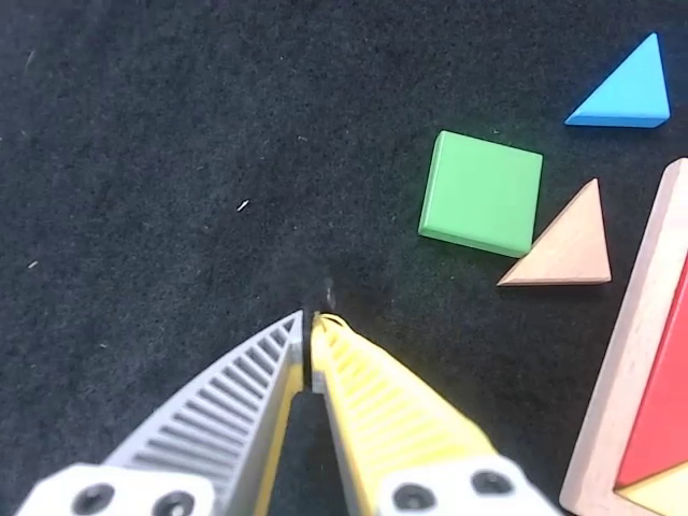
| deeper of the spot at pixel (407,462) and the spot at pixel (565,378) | the spot at pixel (565,378) |
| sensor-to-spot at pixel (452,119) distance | 17.1 cm |
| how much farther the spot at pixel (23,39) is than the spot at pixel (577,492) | 3.2 cm |
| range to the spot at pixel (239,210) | 16.0 cm |
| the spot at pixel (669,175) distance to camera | 16.6 cm |
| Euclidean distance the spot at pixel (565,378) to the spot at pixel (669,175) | 7.9 cm |
